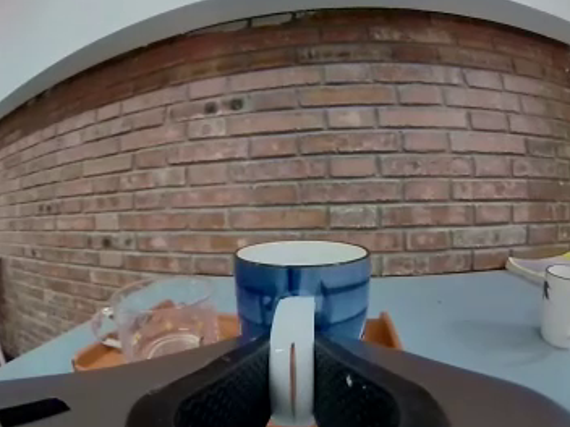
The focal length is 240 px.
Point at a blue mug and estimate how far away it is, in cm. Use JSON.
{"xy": [302, 283], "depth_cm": 11.3}
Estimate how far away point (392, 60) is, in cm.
51.3
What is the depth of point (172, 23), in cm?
48.8
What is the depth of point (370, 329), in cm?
20.4
